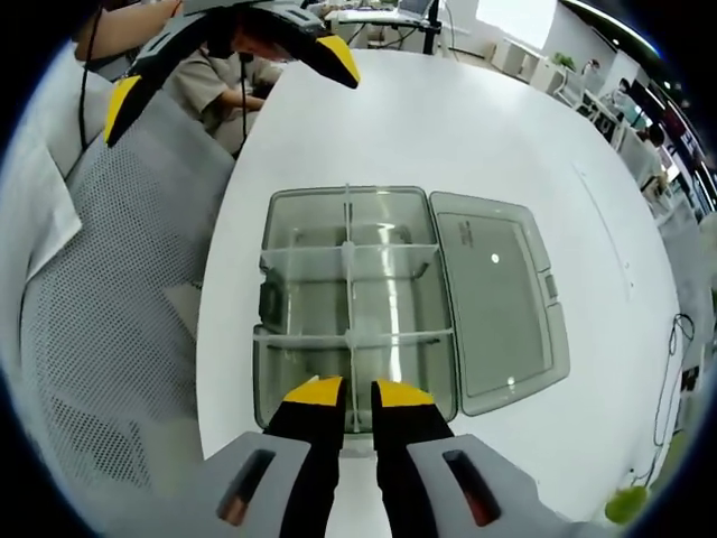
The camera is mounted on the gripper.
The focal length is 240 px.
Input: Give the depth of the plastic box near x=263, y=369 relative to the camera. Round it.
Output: 5 inches, roughly.
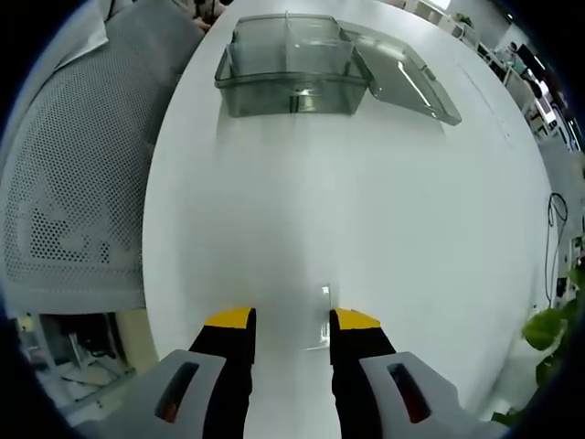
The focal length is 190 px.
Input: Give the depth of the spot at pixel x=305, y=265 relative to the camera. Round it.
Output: 5 inches, roughly.
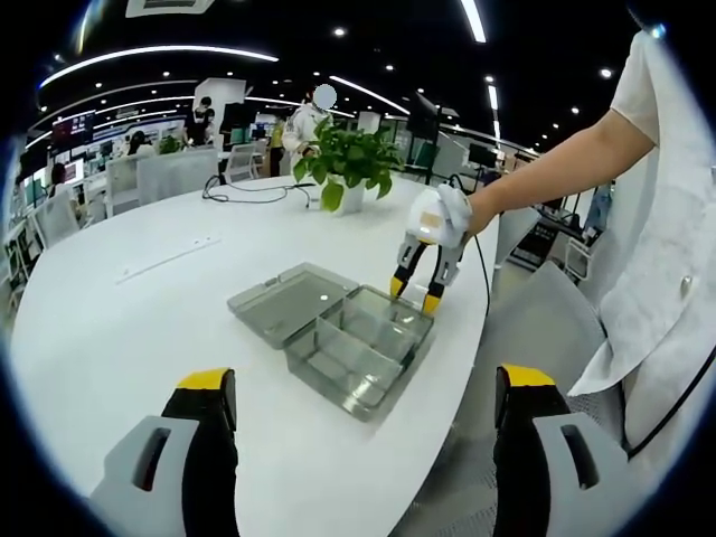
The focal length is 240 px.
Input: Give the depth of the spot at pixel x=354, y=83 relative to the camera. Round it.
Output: 159 inches, roughly.
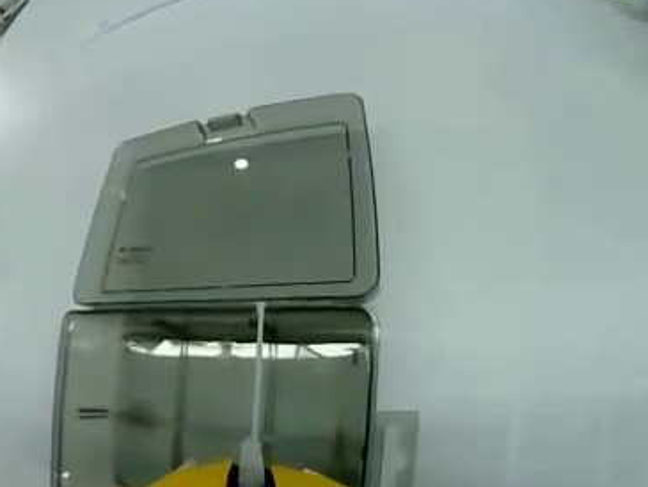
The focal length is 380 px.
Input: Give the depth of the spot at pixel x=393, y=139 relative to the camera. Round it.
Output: 9 inches, roughly.
